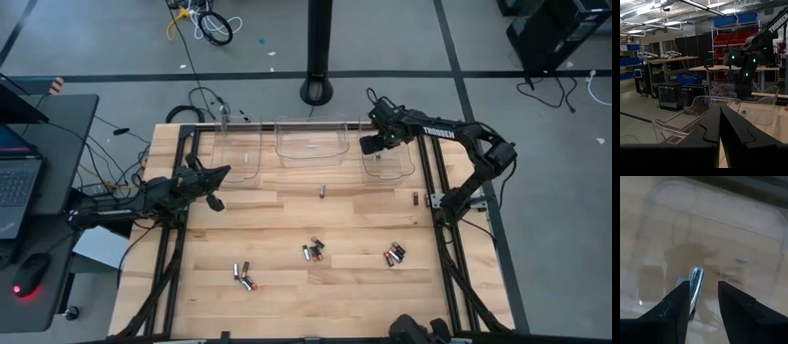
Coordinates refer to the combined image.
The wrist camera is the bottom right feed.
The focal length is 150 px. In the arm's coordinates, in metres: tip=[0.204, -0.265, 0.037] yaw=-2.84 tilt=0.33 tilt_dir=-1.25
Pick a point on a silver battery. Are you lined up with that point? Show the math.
Silver battery: pixel (696, 288)
Spot straight below the gripper: (699, 278)
Offset right in the image ≈ -0.004 m
Offset up in the image ≈ -0.008 m
Image right, in the arm's axes = (cos(yaw), sin(yaw)) = (cos(-2.84), sin(-2.84)) = (-0.955, -0.297)
Image up, in the arm's axes = (-sin(yaw), cos(yaw)) = (0.297, -0.955)
Move = offset right * image right + offset up * image up = -0.004 * (-0.955, -0.297) + (-0.008) * (0.297, -0.955) = (0.001, 0.009) m
Target = tip + move = (0.204, -0.265) + (0.001, 0.009) = (0.205, -0.256) m
Length of the move = sqrt(0.001^2 + 0.009^2) = 0.009 m
Lined up (within 0.02 m)? 0.009 < 0.02, so yes
